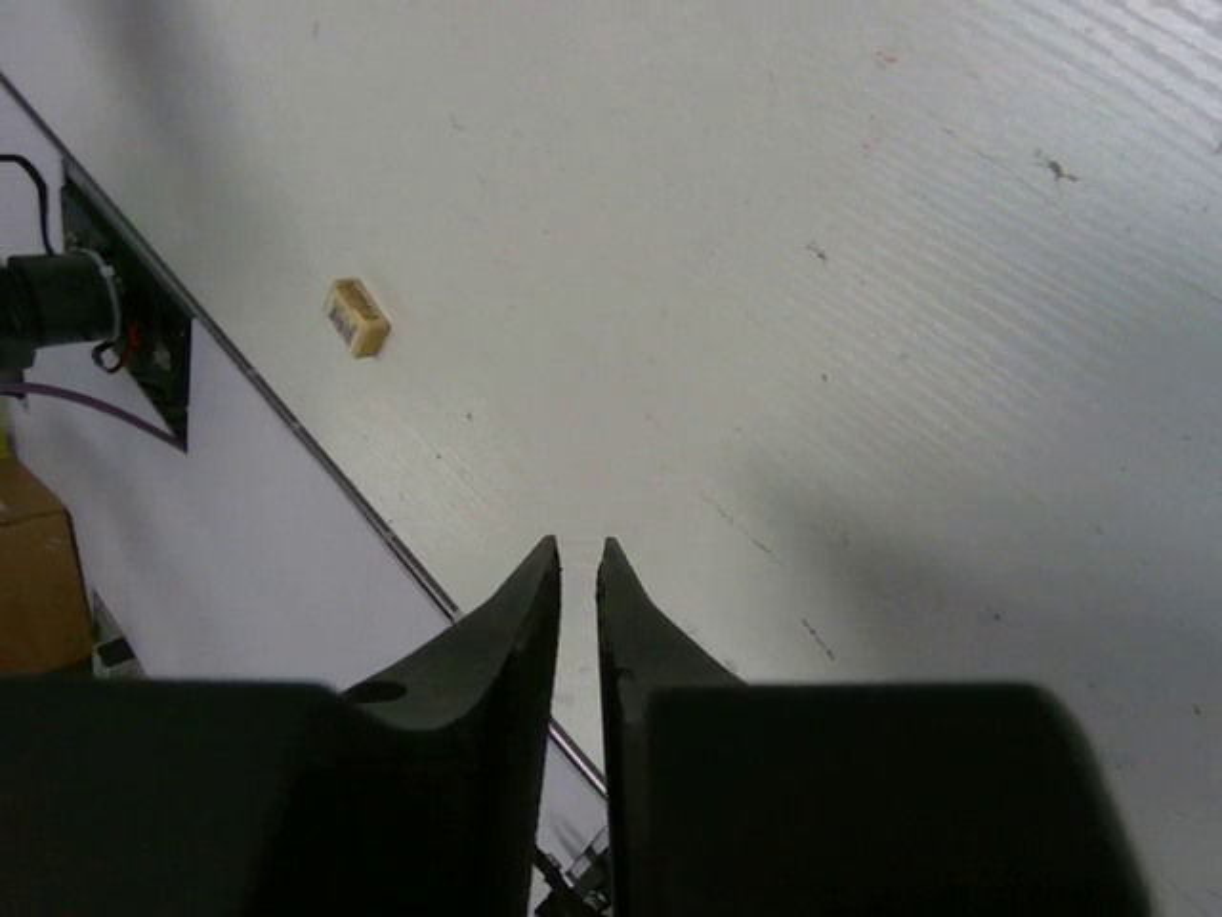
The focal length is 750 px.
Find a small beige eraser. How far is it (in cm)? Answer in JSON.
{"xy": [354, 314], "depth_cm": 35.1}
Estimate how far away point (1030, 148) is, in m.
0.177
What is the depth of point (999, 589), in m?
0.209
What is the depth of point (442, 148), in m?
0.303
